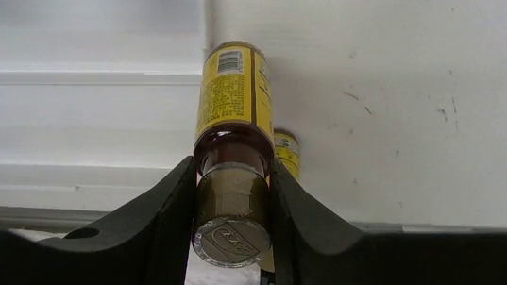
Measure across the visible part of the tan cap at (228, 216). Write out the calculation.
Physical size ≈ 1.7 cm
Edges: (195, 216), (267, 216)
Size in the image = 267 - 195 = 72 px
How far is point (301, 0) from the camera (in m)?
0.311
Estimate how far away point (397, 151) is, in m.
0.358
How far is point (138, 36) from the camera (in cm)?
32.8
